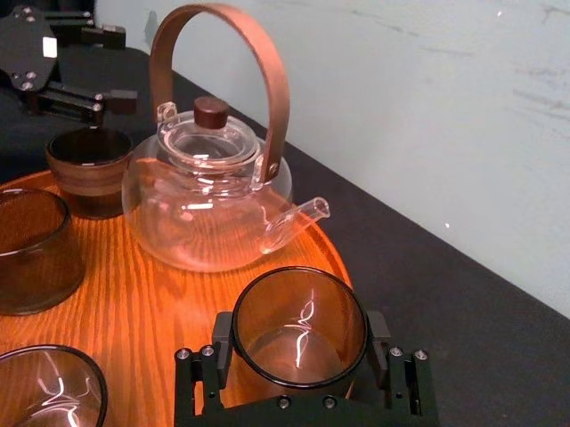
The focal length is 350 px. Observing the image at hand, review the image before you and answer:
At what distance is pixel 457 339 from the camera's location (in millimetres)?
283

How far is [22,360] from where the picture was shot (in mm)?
160

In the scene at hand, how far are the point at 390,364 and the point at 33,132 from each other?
465mm

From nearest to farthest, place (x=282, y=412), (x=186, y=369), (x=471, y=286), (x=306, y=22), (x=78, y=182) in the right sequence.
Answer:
(x=282, y=412)
(x=186, y=369)
(x=78, y=182)
(x=471, y=286)
(x=306, y=22)

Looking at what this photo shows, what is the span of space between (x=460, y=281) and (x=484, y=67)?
0.199 metres

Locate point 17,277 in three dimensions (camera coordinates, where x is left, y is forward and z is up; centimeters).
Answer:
(16.7, 21.4, -3.6)

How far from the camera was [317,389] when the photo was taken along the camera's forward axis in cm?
15.5

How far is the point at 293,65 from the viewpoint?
0.464 metres

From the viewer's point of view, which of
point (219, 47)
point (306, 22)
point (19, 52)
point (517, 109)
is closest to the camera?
point (19, 52)

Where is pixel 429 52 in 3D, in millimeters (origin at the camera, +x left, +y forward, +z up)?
(-140, 341, 163)

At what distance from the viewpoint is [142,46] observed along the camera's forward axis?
724 mm

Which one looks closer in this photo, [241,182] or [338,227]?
[241,182]

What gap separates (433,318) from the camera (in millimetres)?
296

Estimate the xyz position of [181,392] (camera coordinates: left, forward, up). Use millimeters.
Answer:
(43, 140, -70)

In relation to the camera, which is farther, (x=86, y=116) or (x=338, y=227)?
(x=338, y=227)

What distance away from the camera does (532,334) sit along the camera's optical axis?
0.985 feet

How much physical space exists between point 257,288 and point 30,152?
34.9 cm

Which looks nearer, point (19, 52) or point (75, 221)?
point (19, 52)

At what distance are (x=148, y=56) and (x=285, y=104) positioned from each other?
0.609m

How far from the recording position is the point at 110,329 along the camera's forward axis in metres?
0.237

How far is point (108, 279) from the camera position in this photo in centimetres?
26.8

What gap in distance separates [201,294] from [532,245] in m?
0.309

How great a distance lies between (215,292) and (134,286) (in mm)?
61
